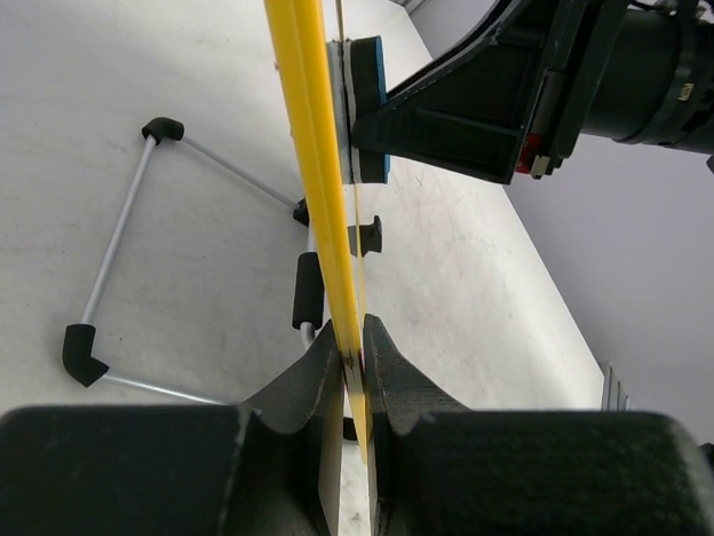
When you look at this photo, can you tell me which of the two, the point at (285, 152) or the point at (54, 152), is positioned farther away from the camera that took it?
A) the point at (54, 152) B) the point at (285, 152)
B
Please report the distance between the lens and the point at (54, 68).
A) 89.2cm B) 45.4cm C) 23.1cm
C
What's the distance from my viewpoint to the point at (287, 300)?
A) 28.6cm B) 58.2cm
A
